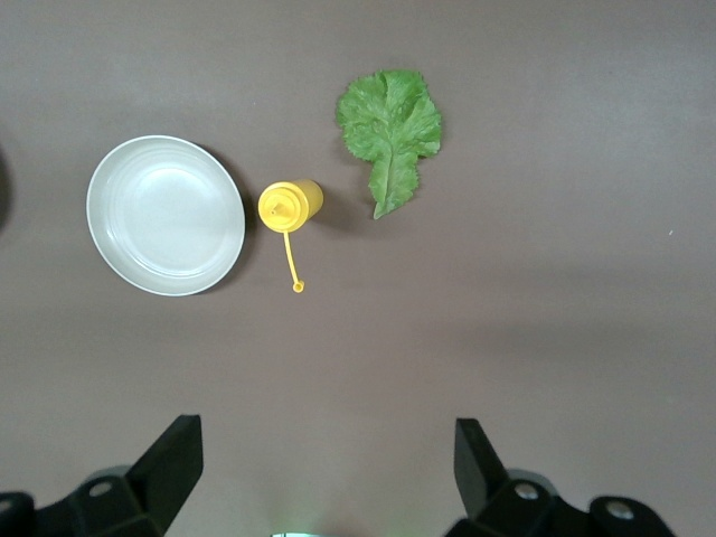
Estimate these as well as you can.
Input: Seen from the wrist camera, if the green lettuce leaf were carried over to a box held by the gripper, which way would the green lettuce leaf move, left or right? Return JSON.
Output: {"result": "left"}
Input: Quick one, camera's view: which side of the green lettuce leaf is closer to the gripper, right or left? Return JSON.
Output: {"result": "left"}
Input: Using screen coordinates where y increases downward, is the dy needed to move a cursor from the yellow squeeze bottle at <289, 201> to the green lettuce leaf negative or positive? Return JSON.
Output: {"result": "negative"}
